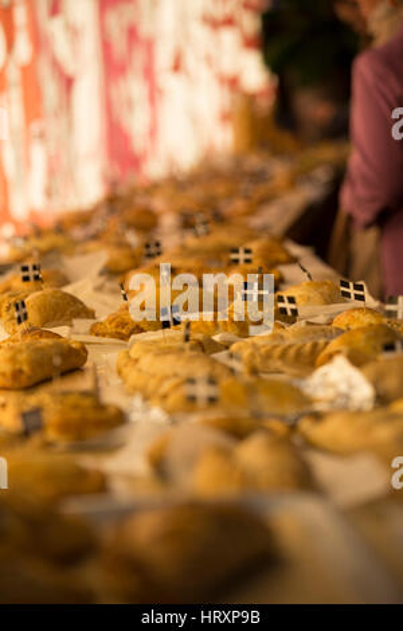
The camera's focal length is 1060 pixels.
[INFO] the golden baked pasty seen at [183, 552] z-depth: 103.0 cm
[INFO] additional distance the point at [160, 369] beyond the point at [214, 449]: 29.8 cm
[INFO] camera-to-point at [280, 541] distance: 108.3 cm
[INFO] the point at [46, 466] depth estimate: 116.1 cm
